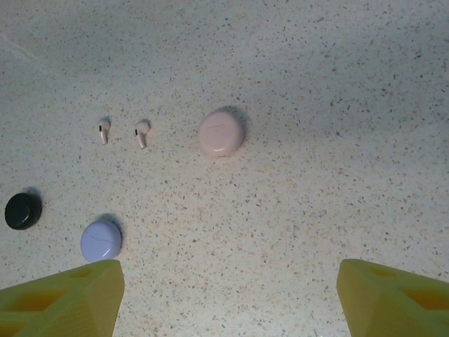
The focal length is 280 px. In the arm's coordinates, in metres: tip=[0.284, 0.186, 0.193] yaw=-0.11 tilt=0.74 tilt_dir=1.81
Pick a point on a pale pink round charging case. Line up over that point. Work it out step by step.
Pale pink round charging case: pixel (220, 133)
Where the gripper would land: (286, 247)
Gap right in the image: about -0.057 m
Gap up in the image: about 0.114 m
Image right, in the arm's axes = (cos(yaw), sin(yaw)) = (cos(-0.11), sin(-0.11)) = (0.994, -0.110)
Image up, in the arm's axes = (-sin(yaw), cos(yaw)) = (0.110, 0.994)
Move = gap right * image right + gap up * image up = -0.057 * (0.994, -0.110) + 0.114 * (0.110, 0.994) = (-0.044, 0.120) m
Goal = tip + move = (0.284, 0.186) + (-0.044, 0.120) = (0.240, 0.306) m
Length of the move = sqrt((-0.044)^2 + 0.120^2) = 0.128 m
Lined up to begin with (within 0.02 m)? 0.128 >= 0.02, so no
